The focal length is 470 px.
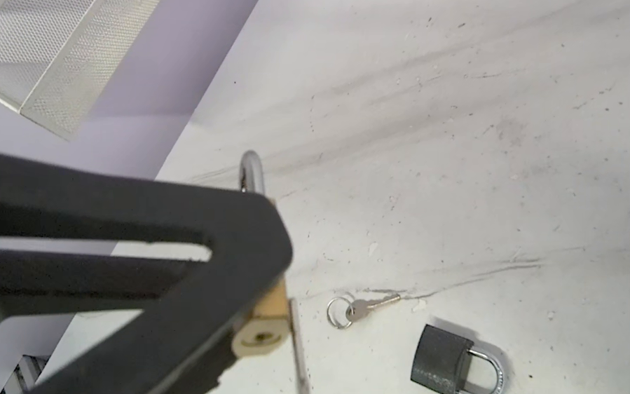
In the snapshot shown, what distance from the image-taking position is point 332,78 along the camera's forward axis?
1.509 feet

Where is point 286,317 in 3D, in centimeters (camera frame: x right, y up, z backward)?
(-0.6, -2.1, -9.3)

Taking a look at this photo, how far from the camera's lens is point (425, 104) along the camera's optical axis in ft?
1.23

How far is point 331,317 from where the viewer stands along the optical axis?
34.5 centimetres

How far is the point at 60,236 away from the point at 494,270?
259 mm

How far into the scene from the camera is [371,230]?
0.35 m

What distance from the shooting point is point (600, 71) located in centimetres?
30.0

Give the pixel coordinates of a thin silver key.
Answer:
[300,365]

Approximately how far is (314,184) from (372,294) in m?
0.12

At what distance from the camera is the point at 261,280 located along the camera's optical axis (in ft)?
0.28

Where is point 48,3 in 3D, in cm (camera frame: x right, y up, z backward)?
(-28.2, 19.1, -48.1)

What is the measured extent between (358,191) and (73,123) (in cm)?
27.2

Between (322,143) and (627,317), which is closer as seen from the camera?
(627,317)

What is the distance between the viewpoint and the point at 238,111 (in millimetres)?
537

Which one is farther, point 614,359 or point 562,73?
point 562,73

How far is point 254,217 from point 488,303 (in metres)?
0.23

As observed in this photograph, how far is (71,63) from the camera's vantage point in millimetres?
401
